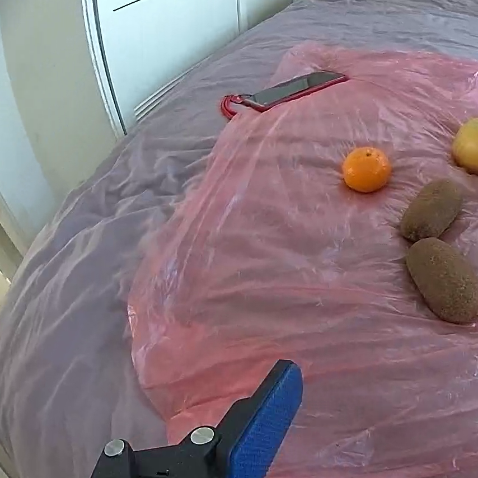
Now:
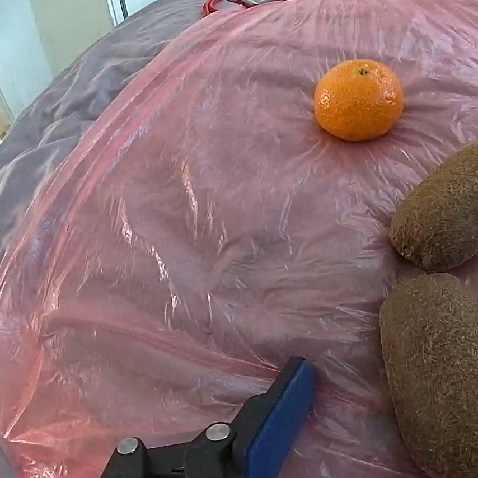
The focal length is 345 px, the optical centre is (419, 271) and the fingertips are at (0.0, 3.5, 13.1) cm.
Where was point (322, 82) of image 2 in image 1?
[346, 162]
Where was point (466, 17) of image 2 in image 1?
[410, 102]
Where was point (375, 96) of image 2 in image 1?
[377, 167]
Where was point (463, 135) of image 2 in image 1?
[424, 179]
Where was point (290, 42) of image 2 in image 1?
[311, 137]
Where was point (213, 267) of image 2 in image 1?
[315, 258]
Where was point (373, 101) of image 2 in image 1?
[376, 169]
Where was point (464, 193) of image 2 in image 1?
[432, 204]
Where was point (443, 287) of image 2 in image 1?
[431, 241]
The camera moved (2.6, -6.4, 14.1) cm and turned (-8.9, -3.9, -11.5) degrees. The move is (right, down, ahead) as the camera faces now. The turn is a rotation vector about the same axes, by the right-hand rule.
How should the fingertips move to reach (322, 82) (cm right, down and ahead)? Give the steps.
Same point in image 1: (346, 162)
Lens distortion: too large to triangulate
Estimated depth ~ 14.5 cm
Right of the camera ~ -4.7 cm
Down from the camera ~ -9.2 cm
Offset = (right, down, depth) - fingertips = (-4.7, -9.2, 14.5) - (0.0, 3.5, 13.1) = (-4.7, -12.7, 1.4) cm
Would the fingertips close on that exact spot? no
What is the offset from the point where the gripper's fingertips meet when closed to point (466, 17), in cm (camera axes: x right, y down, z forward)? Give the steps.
Same point in image 1: (410, 102)
Lens distortion: too large to triangulate
Estimated depth ~ 22.4 cm
Right of the camera ~ 3.8 cm
Down from the camera ~ -20.8 cm
Offset = (right, down, depth) - fingertips = (3.8, -20.8, 22.4) - (0.0, 3.5, 13.1) = (3.8, -24.3, 9.3) cm
Would the fingertips close on that exact spot? no
